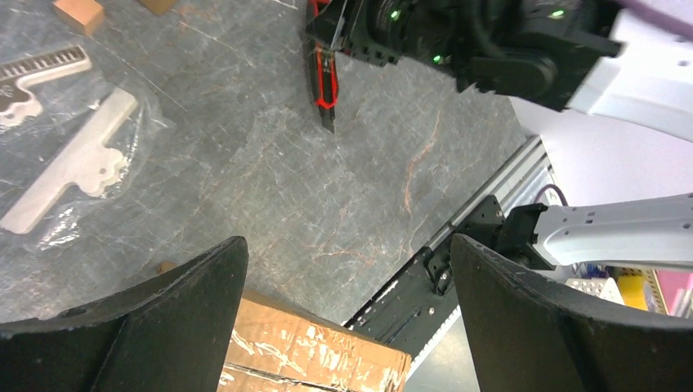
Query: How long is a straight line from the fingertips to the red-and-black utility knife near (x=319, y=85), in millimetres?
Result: 316 mm
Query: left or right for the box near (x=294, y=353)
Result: Left
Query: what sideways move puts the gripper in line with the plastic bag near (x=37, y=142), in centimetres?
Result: 26.6 cm left
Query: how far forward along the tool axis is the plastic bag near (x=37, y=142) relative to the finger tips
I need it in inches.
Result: 5.8 in
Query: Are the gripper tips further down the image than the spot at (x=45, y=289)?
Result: No
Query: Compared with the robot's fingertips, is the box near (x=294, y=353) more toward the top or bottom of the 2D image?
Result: Bottom
